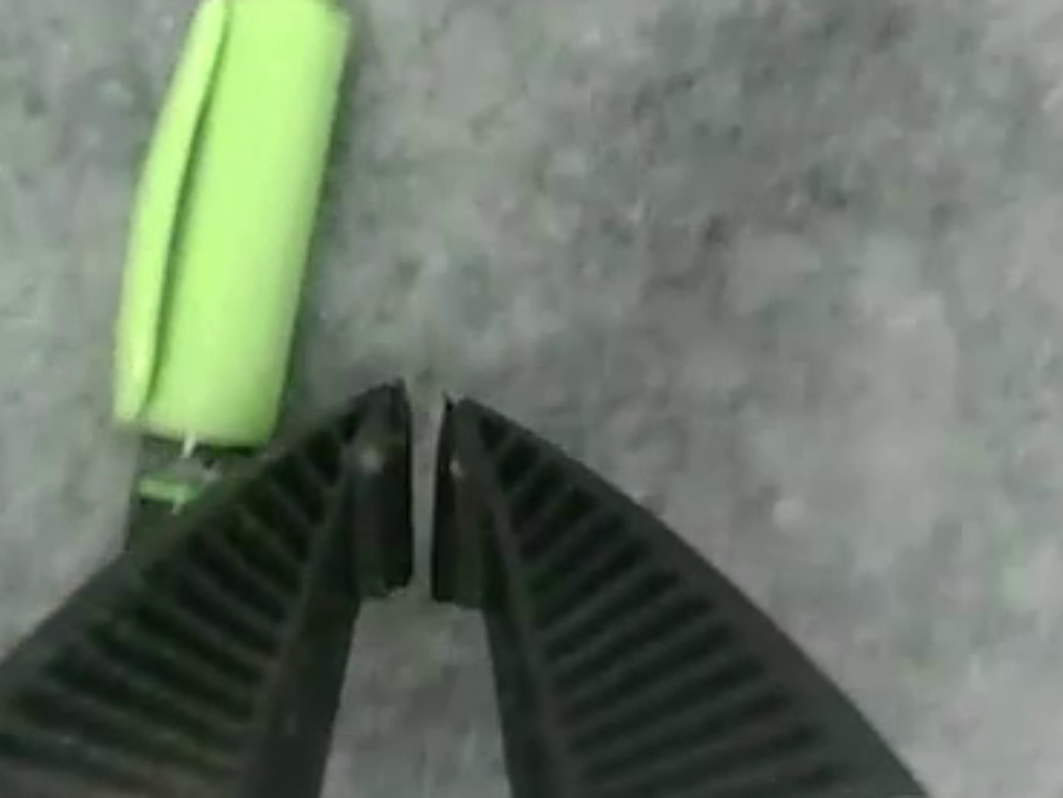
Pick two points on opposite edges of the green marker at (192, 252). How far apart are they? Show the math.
True span ≈ 1.6 cm
Edge pixels: (128, 240), (306, 274)
Span in pixels = √((306 - 128)² + (274 - 240)²) = 181 px
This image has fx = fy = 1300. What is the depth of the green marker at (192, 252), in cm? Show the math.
Distance = focal length × true span / span in pixels = 1300 × 1.6 / 181 = 11.5 cm
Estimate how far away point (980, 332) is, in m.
0.14
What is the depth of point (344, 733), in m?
0.13
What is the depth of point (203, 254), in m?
0.11
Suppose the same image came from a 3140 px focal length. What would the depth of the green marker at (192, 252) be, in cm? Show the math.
Distance = focal length × true span / span in pixels = 3140 × 1.6 / 181 = 27.8 cm
